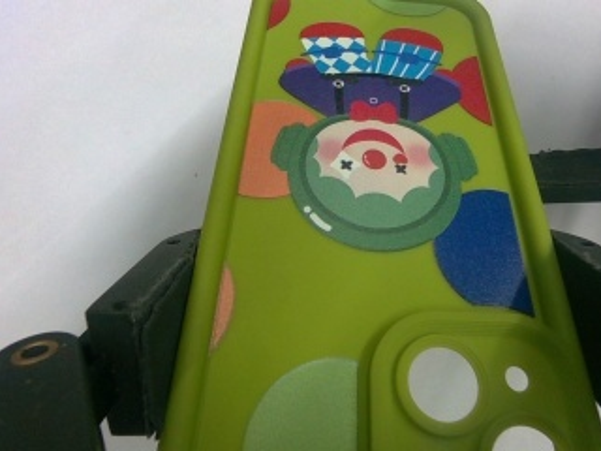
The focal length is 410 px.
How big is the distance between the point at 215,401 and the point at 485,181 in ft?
0.223

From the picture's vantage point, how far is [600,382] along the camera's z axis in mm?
66

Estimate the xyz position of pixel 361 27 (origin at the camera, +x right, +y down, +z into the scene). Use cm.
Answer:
(1.7, -5.4, 11.0)

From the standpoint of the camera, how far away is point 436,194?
83mm

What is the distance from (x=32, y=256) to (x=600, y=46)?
0.366 meters

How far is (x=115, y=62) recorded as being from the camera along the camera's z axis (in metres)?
0.224

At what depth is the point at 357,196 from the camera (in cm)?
8.4

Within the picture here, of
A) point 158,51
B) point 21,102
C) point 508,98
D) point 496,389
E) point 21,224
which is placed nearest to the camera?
point 496,389

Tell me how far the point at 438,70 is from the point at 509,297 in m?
0.061

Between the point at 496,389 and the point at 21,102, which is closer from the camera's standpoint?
the point at 496,389

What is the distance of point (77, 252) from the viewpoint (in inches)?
7.06

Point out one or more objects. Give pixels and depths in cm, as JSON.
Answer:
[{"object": "case", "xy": [361, 233], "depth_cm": 8.0}]

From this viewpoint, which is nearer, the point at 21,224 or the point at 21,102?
the point at 21,224

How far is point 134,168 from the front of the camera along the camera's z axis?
0.651ft

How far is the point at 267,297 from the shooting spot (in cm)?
7.5

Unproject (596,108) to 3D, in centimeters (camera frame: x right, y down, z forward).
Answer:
(19.1, -7.6, 24.6)

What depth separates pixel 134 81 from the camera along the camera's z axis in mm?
220

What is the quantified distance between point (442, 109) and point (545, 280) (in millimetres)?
46
